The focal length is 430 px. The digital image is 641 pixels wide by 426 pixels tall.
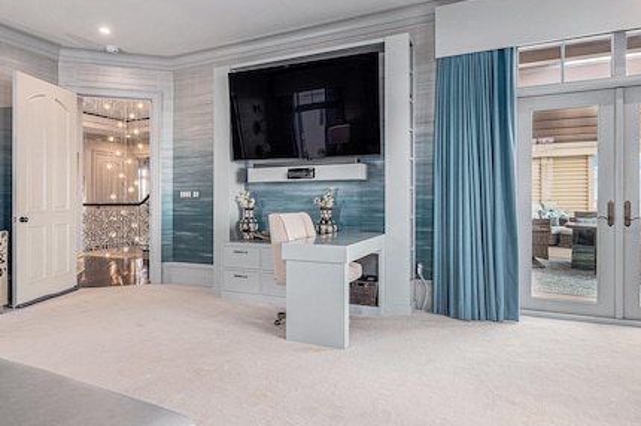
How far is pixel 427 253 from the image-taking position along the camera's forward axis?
13.8 ft

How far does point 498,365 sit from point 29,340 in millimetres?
3423

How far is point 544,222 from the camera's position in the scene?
13.0 ft

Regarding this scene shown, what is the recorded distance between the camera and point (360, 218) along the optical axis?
4474mm

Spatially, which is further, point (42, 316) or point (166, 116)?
point (166, 116)

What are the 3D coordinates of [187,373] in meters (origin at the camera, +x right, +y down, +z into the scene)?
(-0.83, 0.99, 2.63)

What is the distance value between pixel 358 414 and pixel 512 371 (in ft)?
3.77

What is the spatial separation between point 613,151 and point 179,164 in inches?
185

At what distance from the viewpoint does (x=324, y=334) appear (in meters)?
3.16

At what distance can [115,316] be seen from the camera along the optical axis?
3.91m

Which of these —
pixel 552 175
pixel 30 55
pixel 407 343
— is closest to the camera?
pixel 407 343

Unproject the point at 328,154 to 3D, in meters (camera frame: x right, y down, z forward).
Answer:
(0.08, -0.61, 4.36)

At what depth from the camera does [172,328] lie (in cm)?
354

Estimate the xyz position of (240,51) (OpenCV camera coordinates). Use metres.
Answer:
(-0.97, -1.95, 5.09)

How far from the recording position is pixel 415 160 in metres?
4.28

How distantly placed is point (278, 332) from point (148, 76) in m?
3.93

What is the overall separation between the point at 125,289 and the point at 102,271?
1.62 m

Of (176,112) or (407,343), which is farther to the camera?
(176,112)

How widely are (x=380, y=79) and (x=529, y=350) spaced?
279 cm

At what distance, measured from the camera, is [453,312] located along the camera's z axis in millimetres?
3948

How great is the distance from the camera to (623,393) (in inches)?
94.6

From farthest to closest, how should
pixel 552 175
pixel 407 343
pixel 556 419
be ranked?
1. pixel 552 175
2. pixel 407 343
3. pixel 556 419

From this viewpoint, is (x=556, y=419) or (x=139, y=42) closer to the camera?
(x=556, y=419)
